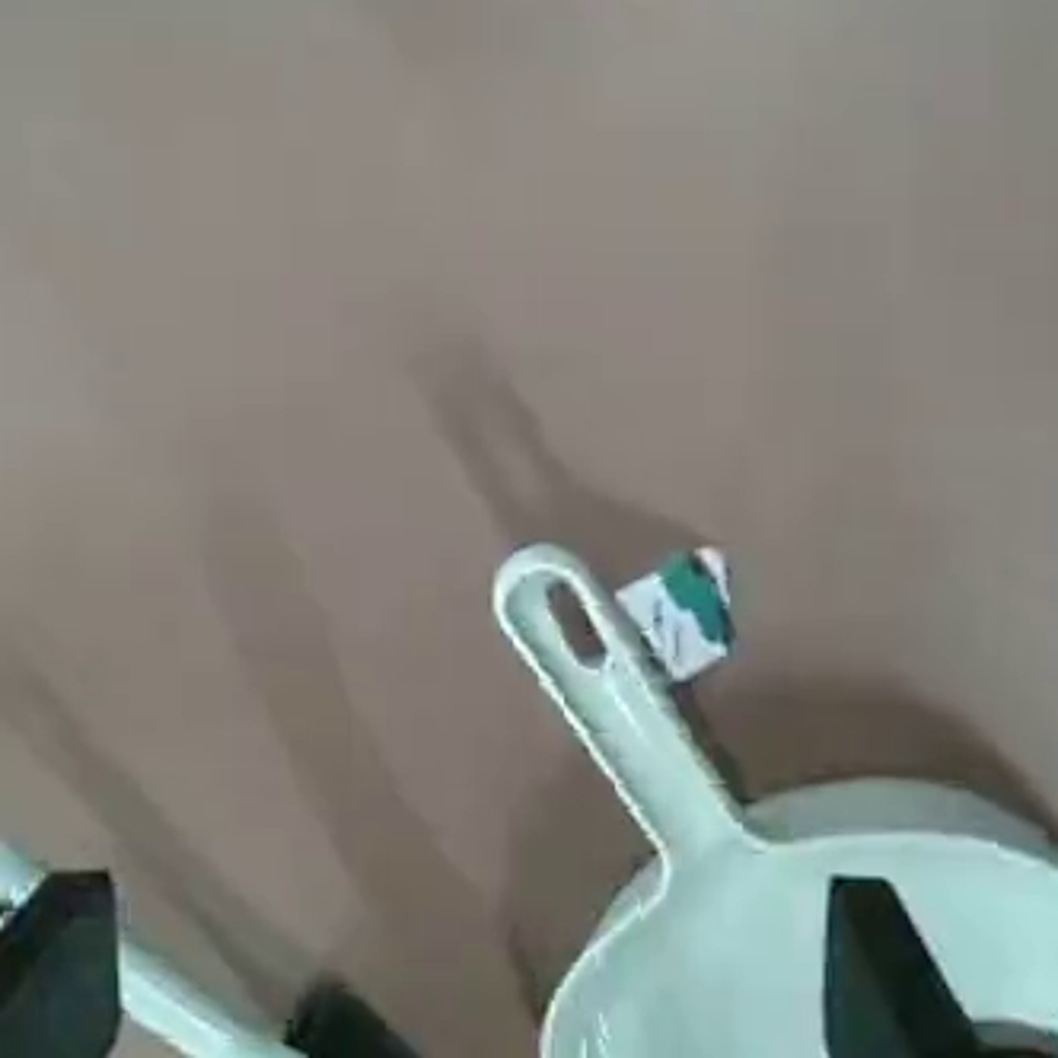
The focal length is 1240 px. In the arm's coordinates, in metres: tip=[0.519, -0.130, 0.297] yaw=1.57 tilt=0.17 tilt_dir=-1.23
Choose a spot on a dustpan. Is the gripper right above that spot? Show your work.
Dustpan: at (683, 1053)
Spot straight below the gripper: (669, 485)
Error right in the image ~ 0.007 m
Error up in the image ~ -0.226 m
Image right, in the arm's axes = (cos(yaw), sin(yaw)) = (cos(1.57), sin(1.57)) = (0.001, 1.000)
Image up, in the arm's axes = (-sin(yaw), cos(yaw)) = (-1.000, 0.001)
Move = error right * image right + error up * image up = 0.007 * (0.001, 1.000) + (-0.226) * (-1.000, 0.001) = (0.226, 0.007) m
Target = tip + move = (0.519, -0.130) + (0.226, 0.007) = (0.745, -0.123) m
Distance to move = sqrt(0.226**2 + 0.007**2) = 0.226 m
Lined up (within 0.02 m)? 0.226 >= 0.02, so no
